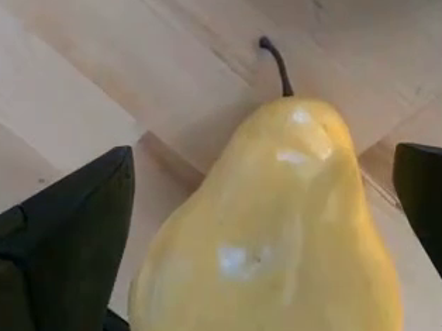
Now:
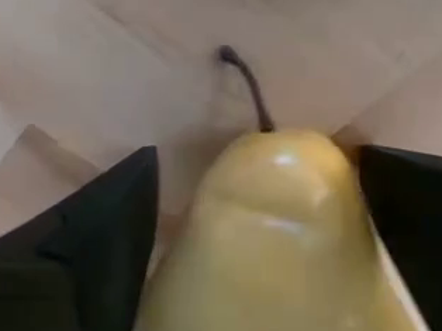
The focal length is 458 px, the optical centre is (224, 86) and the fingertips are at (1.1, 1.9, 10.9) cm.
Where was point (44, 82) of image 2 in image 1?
[163, 99]
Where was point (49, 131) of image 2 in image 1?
[160, 136]
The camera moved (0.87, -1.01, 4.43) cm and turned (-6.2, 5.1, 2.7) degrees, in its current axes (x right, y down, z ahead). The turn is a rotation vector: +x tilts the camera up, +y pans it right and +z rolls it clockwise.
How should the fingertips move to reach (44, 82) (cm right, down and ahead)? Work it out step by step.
Match in image 1: (163, 99)
Lens distortion: small
Corrected for the turn = (163, 99) rotated by (6.2, -5.1, -2.7) degrees = (120, 53)
Parallax in x = 120 − 44 = 76 px
Pixels from centre = 120 − 224 = -104 px
Depth = (focal length × move right − pixels from centre × move ahead) / parallax = (458 × 0.87 − (-104) × 4.43) / 76 = (398.46 − (-460.72)) / 76 = 859.18 / 76 = 11.3 cm
Right of the camera = (x − centre x) × depth / focal length = (44 − 224) × 11.3 / 458 = -4.4 cm
Down from the camera = (y − centre y) × depth / focal length = (82 − 86) × 11.3 / 458 = -0.1 cm
From the fingertips = (right, down, depth) − fingertips = (-4.4, -0.1, 11.3) − (1.1, 1.9, 10.9) = (-5.5, -2.0, 0.4) cm
Between the fingers? no
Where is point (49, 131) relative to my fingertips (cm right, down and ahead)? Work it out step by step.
Match in image 1: (160, 136)
Lens distortion: small
Corrected for the turn = (160, 136) rotated by (6.2, -5.1, -2.7) degrees = (120, 91)
Parallax in x = 120 − 49 = 71 px
Pixels from centre = 120 − 224 = -104 px
Depth = (focal length × move right − pixels from centre × move ahead) / parallax = (458 × 0.87 − (-104) × 4.43) / 71 = (398.46 − (-460.72)) / 71 = 859.18 / 71 = 12.1 cm
Right of the camera = (x − centre x) × depth / focal length = (49 − 224) × 12.1 / 458 = -4.6 cm
Down from the camera = (y − centre y) × depth / focal length = (131 − 86) × 12.1 / 458 = 1.2 cm
From the fingertips = (right, down, depth) − fingertips = (-4.6, 1.2, 12.1) − (1.1, 1.9, 10.9) = (-5.7, -0.7, 1.2) cm
Between the fingers? no
